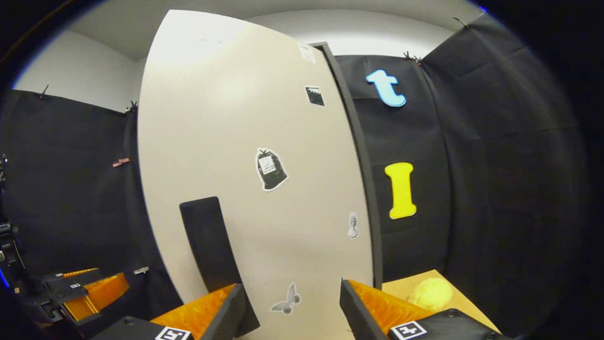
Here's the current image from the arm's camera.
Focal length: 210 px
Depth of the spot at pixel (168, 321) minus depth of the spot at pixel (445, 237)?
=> -904 mm
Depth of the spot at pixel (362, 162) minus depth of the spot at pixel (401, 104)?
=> -604 mm
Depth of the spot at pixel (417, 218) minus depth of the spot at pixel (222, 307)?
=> 892 mm
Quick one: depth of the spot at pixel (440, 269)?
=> 955 mm
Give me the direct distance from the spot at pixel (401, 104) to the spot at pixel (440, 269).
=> 1185 mm
